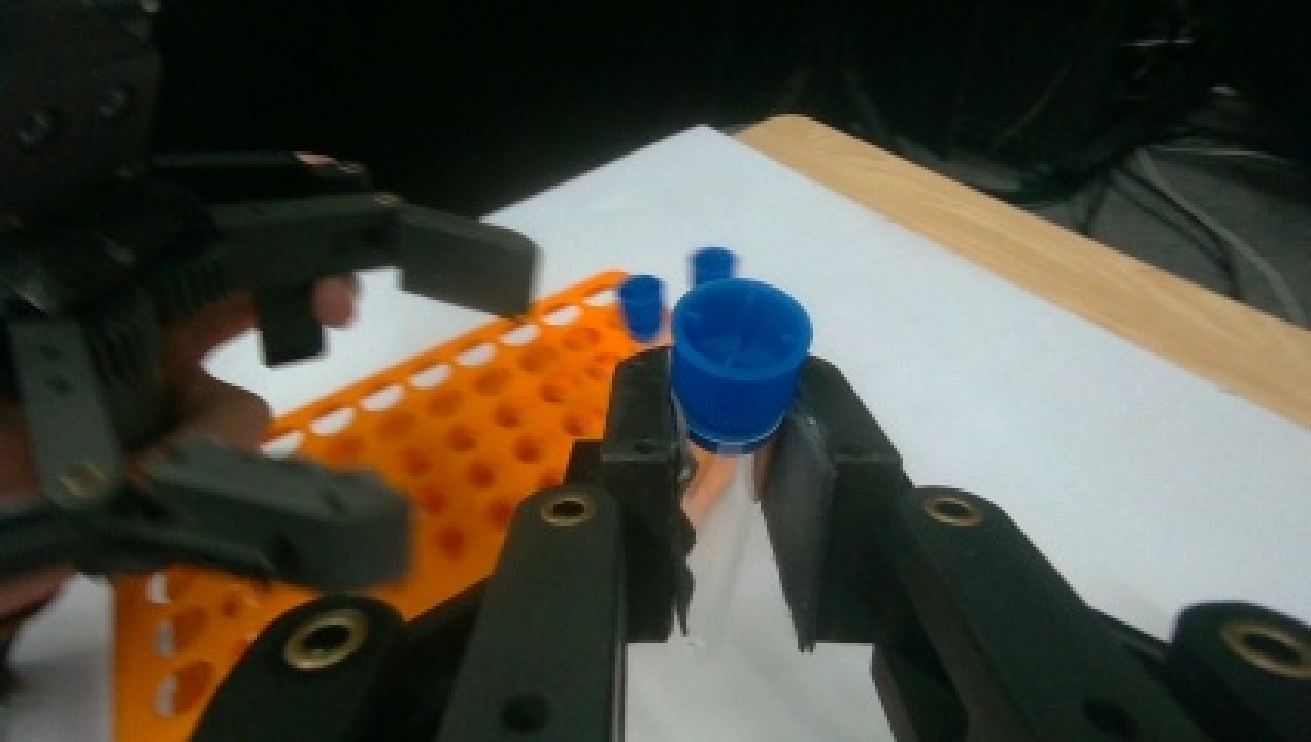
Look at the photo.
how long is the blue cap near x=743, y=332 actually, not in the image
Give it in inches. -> 0.8
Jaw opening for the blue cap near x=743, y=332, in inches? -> 0.5
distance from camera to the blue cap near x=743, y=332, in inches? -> 2.9
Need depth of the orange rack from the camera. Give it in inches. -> 11.1
